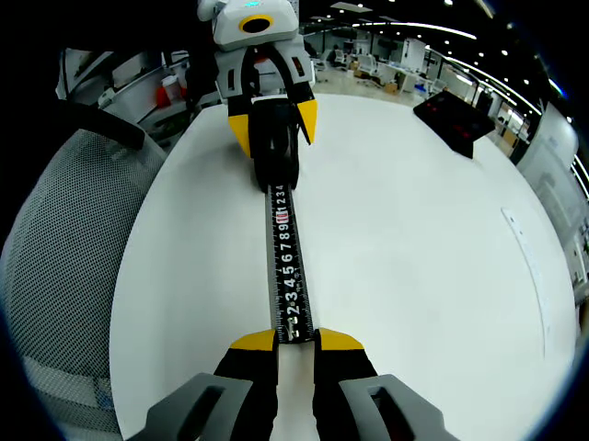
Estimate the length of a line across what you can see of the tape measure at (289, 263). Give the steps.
True size ≈ 2.4 cm
Edge pixels: (271, 266), (302, 261)
Apparent size = √((302 - 271)² + (266 - 261)²) = 31 px
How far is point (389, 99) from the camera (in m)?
2.336
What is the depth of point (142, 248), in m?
0.160
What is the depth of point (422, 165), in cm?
22.6
